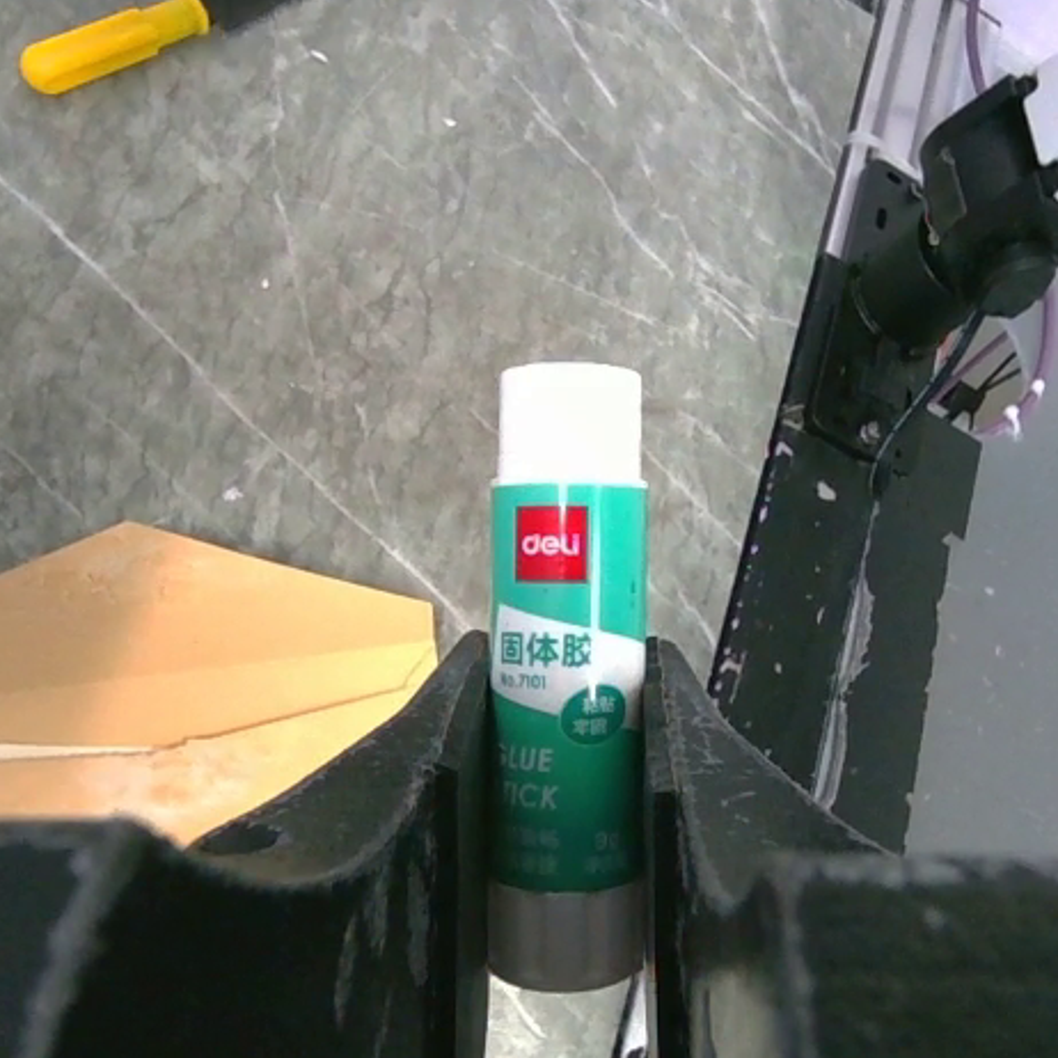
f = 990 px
From where the picture was taken, the yellow screwdriver at [92, 51] is about 16 in away.
From where the picture was taken, the glue stick at [564, 676] is about 4 in away.
From where the picture was taken, the small white cylindrical cap at [571, 401] is about 5 in away.
From where the picture was taken, the envelope at [147, 676] is about 14 in away.
The physical length of the glue stick at [564, 676] comes to roughly 3 in.
